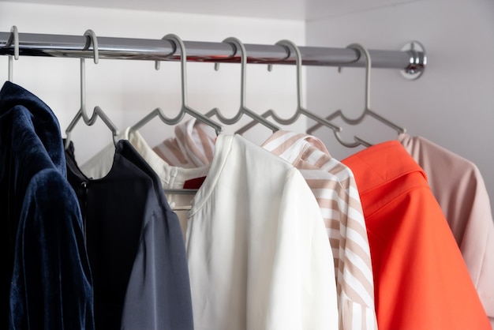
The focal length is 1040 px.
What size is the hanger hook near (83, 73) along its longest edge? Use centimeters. 9.2
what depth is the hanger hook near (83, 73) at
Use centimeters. 108.0
